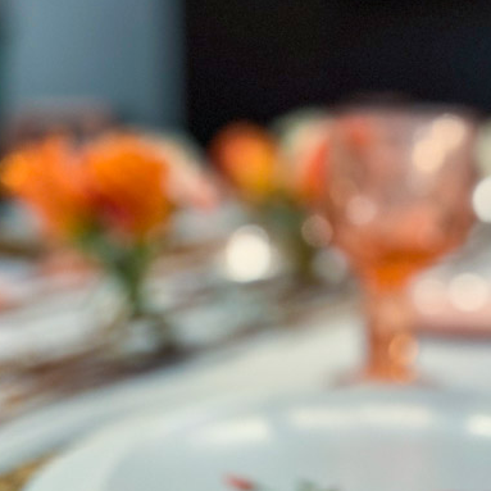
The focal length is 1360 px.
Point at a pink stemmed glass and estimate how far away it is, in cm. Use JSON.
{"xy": [398, 214], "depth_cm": 73.4}
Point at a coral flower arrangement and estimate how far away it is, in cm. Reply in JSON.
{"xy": [100, 200], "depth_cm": 76.9}
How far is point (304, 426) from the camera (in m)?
0.570
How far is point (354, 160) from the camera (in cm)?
73.3
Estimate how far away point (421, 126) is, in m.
0.731
